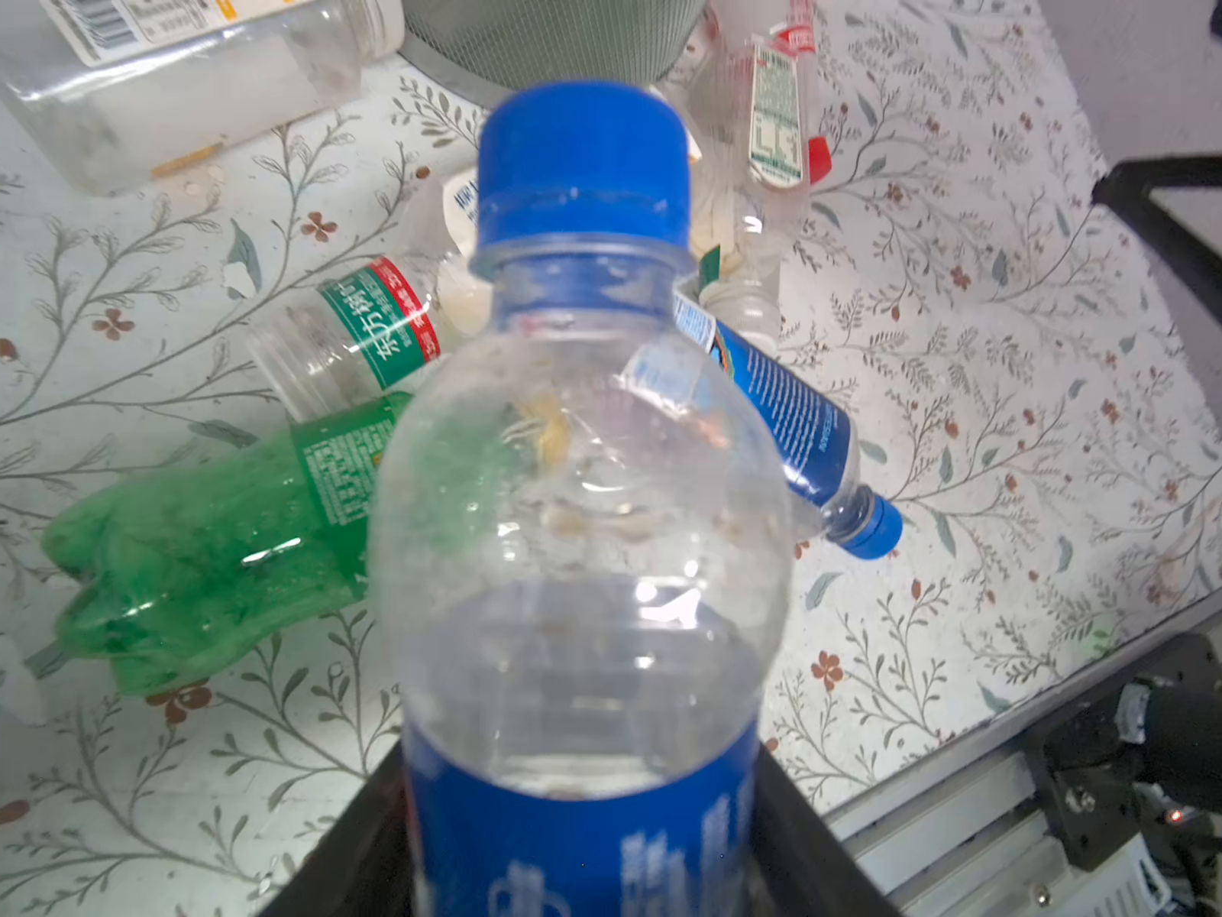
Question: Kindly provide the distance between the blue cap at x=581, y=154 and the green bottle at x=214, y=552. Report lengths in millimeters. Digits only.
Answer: 145

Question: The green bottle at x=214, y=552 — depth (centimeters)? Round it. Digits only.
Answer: 15

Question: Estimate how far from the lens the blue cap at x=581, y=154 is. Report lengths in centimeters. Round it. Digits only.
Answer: 7

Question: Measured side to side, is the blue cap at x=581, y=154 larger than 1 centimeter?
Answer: yes

